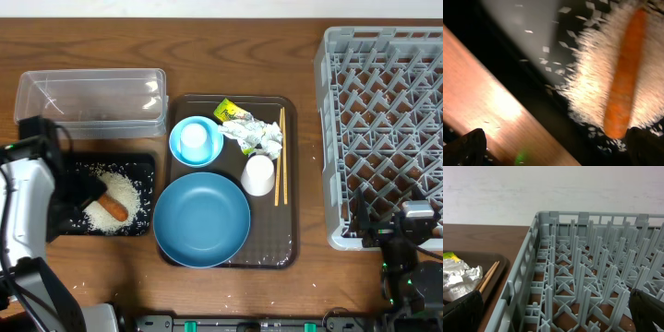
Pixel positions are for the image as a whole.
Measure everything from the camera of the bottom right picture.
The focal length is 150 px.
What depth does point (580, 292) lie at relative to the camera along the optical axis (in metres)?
0.272

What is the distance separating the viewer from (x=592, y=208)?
56.3 cm

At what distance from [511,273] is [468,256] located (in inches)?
10.24

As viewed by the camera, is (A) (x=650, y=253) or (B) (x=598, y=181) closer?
(A) (x=650, y=253)

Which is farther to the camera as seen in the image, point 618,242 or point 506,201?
point 506,201

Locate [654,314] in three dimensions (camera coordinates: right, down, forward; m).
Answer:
(0.047, 0.030, 0.069)

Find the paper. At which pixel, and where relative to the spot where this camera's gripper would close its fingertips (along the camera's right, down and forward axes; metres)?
(448, 274), offset (-0.214, 0.018, 0.206)

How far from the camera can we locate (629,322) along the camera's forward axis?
25.4 centimetres

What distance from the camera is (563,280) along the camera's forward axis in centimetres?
32.7

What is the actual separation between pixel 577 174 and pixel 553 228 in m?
0.235

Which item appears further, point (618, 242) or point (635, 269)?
point (618, 242)

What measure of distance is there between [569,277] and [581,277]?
0.227 feet

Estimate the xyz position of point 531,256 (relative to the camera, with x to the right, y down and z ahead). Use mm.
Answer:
(-48, 15, 322)

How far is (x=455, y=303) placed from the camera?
0.074 m

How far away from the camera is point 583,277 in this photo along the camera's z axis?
25.9 centimetres

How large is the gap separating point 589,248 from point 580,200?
0.652 feet

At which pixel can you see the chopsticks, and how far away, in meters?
(489, 275), 0.345 meters

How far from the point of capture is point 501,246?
1.583 feet

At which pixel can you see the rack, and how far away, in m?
(600, 272), 0.322 m

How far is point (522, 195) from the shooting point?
558mm
